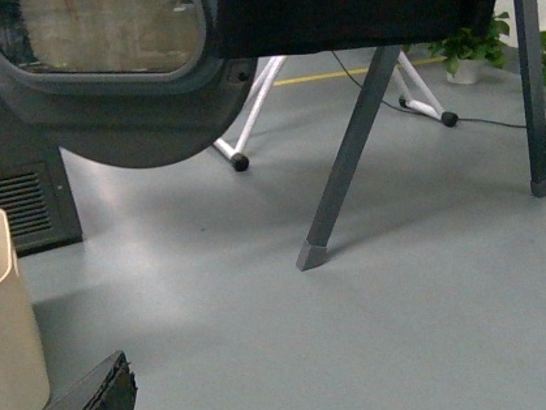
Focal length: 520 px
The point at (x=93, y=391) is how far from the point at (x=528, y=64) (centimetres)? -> 129.9 cm
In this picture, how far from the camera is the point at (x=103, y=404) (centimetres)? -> 8.4 cm
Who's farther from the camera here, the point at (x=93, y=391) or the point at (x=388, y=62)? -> the point at (x=388, y=62)
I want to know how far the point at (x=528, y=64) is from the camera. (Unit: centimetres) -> 117.7 cm
